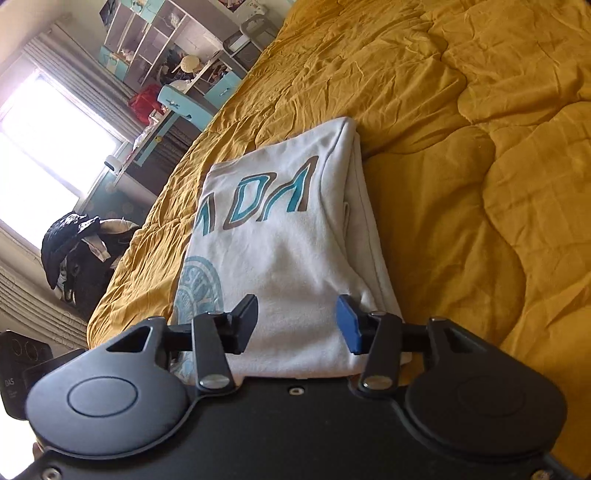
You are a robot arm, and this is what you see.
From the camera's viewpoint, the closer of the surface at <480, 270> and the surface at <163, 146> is the surface at <480, 270>.
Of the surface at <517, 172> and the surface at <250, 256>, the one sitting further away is the surface at <250, 256>.
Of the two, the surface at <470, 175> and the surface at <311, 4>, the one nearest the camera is the surface at <470, 175>.
